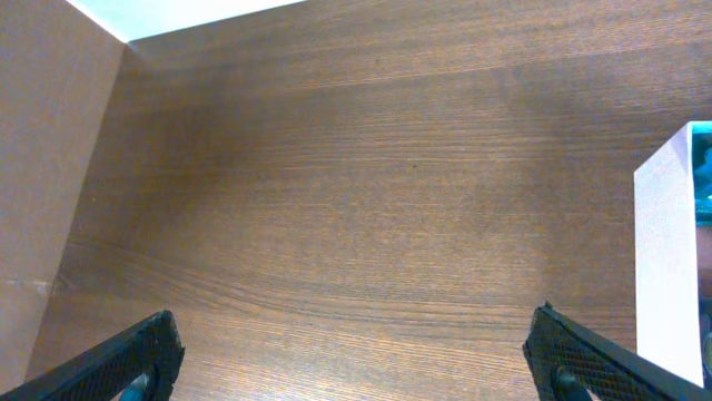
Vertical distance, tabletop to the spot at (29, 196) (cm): 6
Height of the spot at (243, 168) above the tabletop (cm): 0
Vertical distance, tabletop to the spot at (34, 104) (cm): 9
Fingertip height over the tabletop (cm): 26
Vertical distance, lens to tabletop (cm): 35
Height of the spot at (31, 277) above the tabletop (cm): 3
